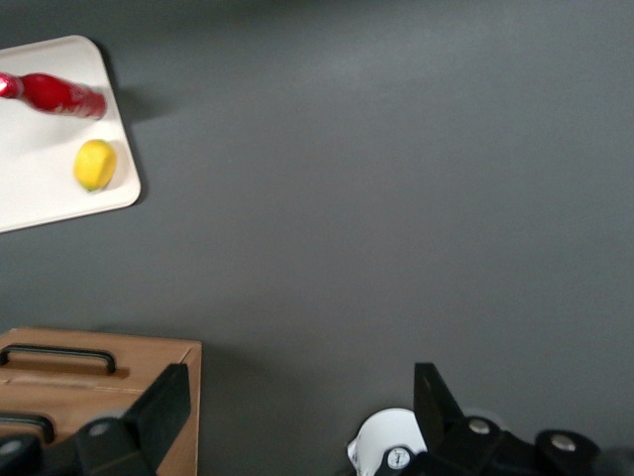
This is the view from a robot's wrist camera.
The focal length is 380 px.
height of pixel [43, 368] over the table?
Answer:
Roughly 5.5 inches
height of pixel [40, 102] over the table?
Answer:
Roughly 5.4 inches
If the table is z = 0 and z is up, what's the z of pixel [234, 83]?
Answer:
Roughly 0.0 inches
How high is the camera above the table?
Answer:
Roughly 25.2 inches
